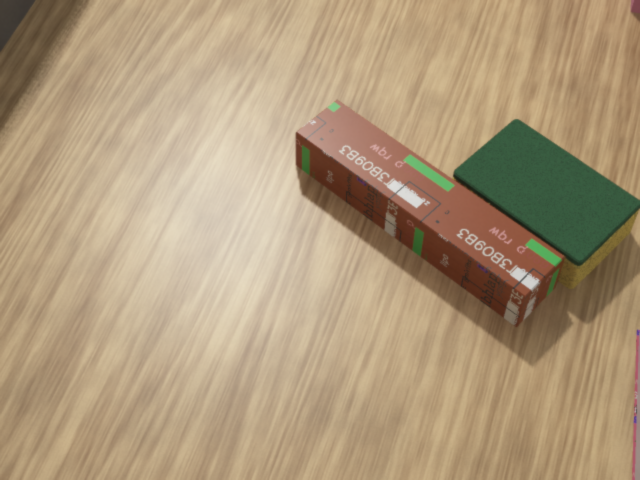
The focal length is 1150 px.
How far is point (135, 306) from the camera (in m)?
0.756
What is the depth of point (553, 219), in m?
0.759
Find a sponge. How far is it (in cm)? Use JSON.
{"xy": [551, 197], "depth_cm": 77.0}
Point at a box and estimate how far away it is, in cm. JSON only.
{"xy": [429, 212], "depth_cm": 75.8}
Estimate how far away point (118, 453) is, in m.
0.695
